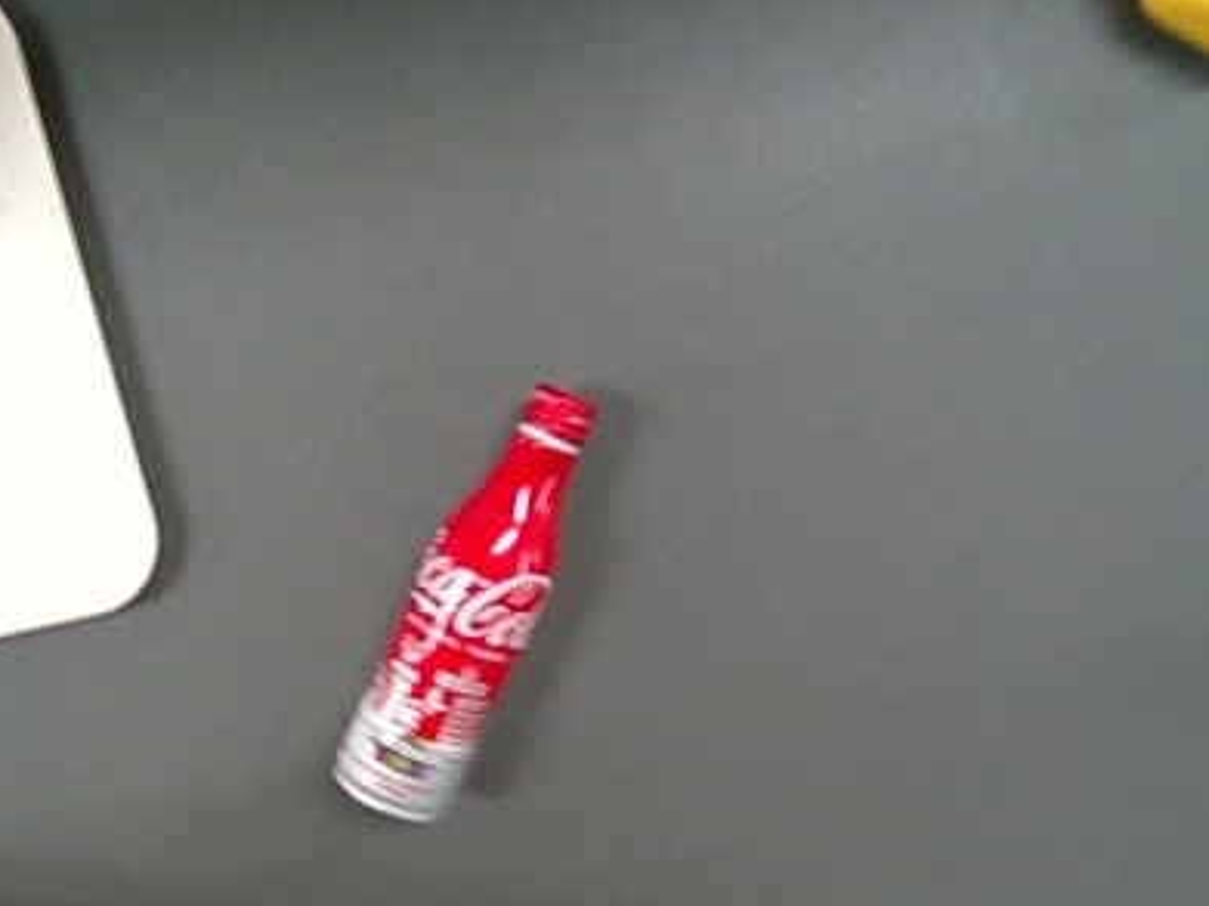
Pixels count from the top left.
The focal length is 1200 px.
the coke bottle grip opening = 4.9 cm
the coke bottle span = 18.4 cm
